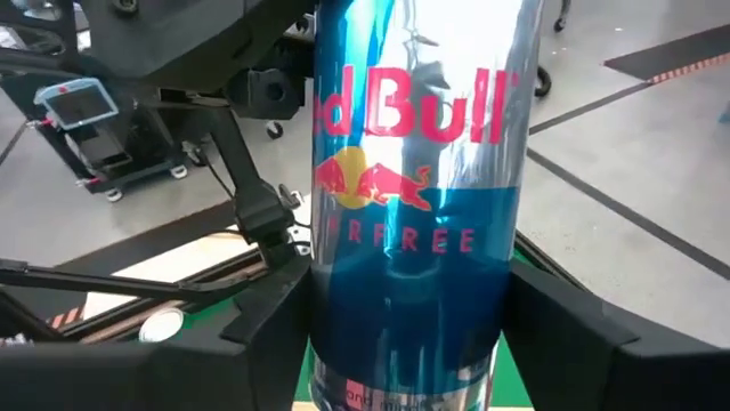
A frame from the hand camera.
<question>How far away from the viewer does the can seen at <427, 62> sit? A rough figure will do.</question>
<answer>73 mm</answer>
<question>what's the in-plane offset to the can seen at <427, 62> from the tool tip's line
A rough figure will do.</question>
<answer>Right 2 mm, up 57 mm</answer>
